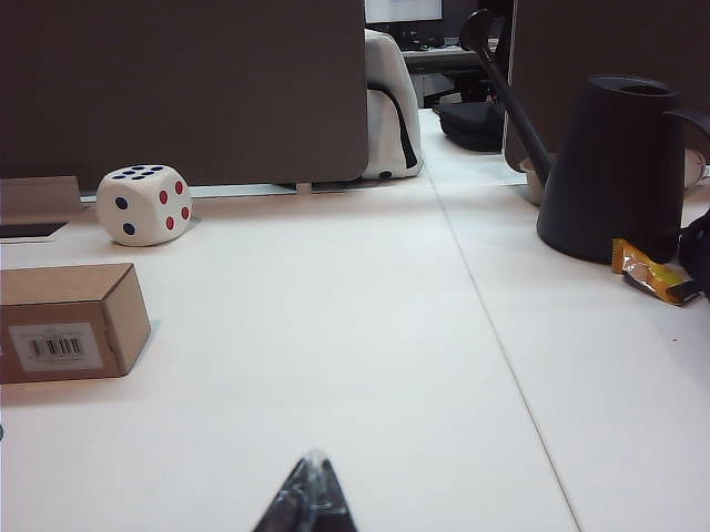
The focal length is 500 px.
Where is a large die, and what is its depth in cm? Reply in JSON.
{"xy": [144, 202], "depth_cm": 58.7}
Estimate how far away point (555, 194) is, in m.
0.562
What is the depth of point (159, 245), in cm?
61.9
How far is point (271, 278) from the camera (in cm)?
52.7
